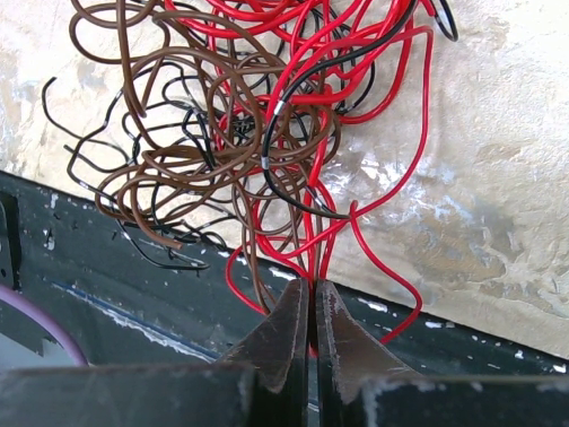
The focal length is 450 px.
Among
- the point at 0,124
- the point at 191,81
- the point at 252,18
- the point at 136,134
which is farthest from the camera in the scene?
the point at 0,124

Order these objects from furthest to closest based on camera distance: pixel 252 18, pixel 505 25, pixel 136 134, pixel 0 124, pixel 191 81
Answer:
pixel 0 124, pixel 136 134, pixel 191 81, pixel 252 18, pixel 505 25

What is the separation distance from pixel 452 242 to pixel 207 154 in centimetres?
10.4

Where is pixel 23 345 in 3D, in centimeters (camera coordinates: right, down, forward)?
(-19.5, 9.9, 34.0)

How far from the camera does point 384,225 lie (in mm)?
177

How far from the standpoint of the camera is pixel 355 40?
14.4 centimetres

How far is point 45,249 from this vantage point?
30.1 centimetres

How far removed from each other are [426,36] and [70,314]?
0.27 m

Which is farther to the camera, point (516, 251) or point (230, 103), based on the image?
point (230, 103)

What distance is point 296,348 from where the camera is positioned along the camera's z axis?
87 mm

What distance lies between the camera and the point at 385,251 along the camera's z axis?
0.18 metres

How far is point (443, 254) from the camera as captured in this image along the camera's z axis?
16.7 cm

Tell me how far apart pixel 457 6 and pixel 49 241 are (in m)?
0.27

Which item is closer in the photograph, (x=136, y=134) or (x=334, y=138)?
(x=334, y=138)

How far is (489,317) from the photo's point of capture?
0.16m

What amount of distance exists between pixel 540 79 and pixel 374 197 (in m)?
0.07

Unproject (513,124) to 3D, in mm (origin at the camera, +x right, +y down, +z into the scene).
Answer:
(77, -30, 145)

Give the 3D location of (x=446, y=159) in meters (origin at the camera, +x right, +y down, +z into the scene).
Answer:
(0.059, -0.020, 0.159)

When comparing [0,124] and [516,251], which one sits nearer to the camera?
[516,251]

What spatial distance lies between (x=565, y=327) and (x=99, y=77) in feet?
0.81

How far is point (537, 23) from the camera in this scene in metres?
0.14

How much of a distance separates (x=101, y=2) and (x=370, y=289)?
0.19 metres

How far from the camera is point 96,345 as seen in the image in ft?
0.95
